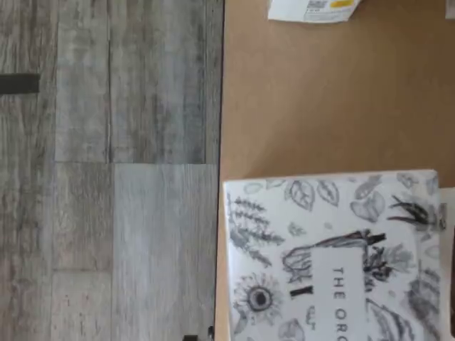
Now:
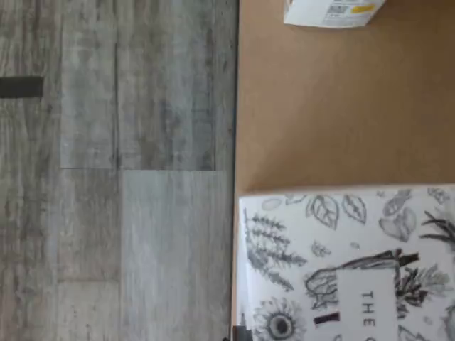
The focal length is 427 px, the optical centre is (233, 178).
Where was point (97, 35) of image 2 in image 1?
[91, 32]
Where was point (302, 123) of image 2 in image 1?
[285, 116]
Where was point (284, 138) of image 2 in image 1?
[267, 130]
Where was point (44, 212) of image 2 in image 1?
[39, 204]
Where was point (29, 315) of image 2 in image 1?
[24, 304]
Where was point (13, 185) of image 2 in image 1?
[9, 178]
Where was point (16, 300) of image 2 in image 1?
[12, 290]
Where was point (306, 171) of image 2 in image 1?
[289, 162]
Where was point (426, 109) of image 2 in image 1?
[407, 102]
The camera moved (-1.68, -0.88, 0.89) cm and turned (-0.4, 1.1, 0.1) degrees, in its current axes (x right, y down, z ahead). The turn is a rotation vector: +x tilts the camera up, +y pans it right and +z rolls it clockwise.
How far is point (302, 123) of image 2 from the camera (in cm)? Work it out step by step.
In image 1: (285, 116)
Lens distortion: small
Without the rotation = (285, 116) rotated by (0.4, -1.1, -0.1) degrees = (277, 113)
Disparity in x = 277 - 302 = -25 px
Pixels from centre = 277 - 233 = 44 px
Depth = (focal length * move right - pixels from centre * move ahead) / disparity = (427 * (-1.68) - 44 * 0.89) / (-25) = (-717.36 - 39.16) / (-25) = -756.52 / (-25) = 30.3 cm
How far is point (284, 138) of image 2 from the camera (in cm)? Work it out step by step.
In image 1: (267, 130)
Lens distortion: small
Without the rotation = (267, 130) rotated by (0.4, -1.1, -0.1) degrees = (259, 127)
Disparity in x = 259 - 284 = -25 px
Pixels from centre = 259 - 233 = 26 px
Depth = (focal length * move right - pixels from centre * move ahead) / disparity = (427 * (-1.68) - 26 * 0.89) / (-25) = (-717.36 - 23.14) / (-25) = -740.5 / (-25) = 29.6 cm
